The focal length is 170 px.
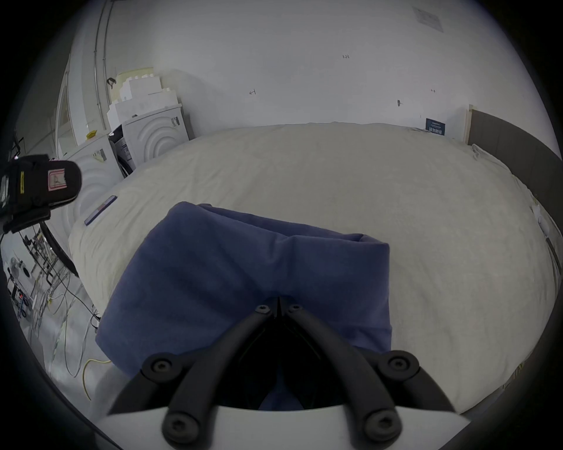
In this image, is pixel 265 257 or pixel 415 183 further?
pixel 415 183

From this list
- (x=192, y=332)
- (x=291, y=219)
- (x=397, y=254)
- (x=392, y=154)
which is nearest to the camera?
(x=192, y=332)

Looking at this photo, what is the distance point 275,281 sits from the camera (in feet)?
0.366

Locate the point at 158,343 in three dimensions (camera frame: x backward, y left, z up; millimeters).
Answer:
(-86, 99, -95)

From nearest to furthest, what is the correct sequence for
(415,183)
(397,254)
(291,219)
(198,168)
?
(397,254) < (291,219) < (415,183) < (198,168)

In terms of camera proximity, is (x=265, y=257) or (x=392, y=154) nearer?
(x=265, y=257)

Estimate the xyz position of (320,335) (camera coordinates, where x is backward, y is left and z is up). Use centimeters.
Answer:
(-6.1, -1.7, -4.8)

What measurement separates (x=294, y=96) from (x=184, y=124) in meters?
0.887

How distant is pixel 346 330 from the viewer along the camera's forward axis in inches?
3.72

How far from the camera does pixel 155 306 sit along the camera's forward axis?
0.323 feet

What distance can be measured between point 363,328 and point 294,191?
19.7 centimetres

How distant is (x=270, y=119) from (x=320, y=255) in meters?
1.195

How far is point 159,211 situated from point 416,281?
38.8 centimetres

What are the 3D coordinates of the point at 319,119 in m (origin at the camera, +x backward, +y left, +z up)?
(-0.936, -0.248, 0.695)

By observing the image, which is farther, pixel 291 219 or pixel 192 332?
pixel 291 219

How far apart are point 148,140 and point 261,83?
0.840m

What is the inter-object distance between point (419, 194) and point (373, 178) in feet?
0.280

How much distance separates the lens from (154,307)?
98 mm

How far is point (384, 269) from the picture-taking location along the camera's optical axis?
9.9cm

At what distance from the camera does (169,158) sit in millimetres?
610

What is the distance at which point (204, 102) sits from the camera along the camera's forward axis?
1009 millimetres

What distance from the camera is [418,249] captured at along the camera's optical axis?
137 mm

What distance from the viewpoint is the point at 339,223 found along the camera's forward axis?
18.0 centimetres
